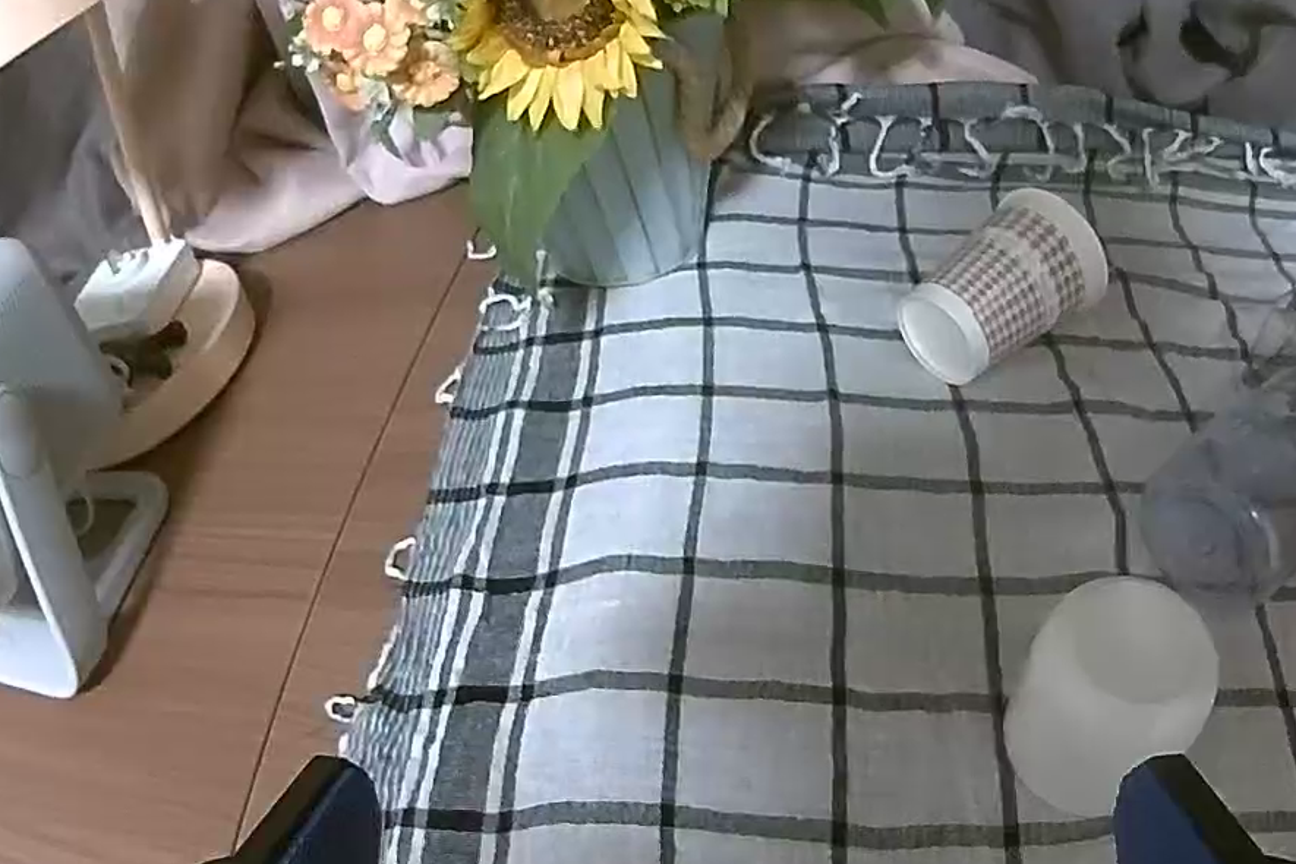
Operator: With respect to the picture, does the plain white cup near column 1119, row 687 head down or up to reach the patterned paper cup near column 1037, row 264?
Robot: up
Operator: In which horizontal direction must the plain white cup near column 1119, row 687 be translated to be centred in the frame?
Robot: left
Operator: Is the patterned paper cup near column 1037, row 264 wider than 120 mm across? True or false?
Robot: false
Operator: Determine whether the patterned paper cup near column 1037, row 264 must move left or right to become horizontally centred in the image.
Robot: left
Operator: The plain white cup near column 1119, row 687 is staying where it is; to get the patterned paper cup near column 1037, row 264 there, must it go farther from the camera or closer to it?
Robot: closer
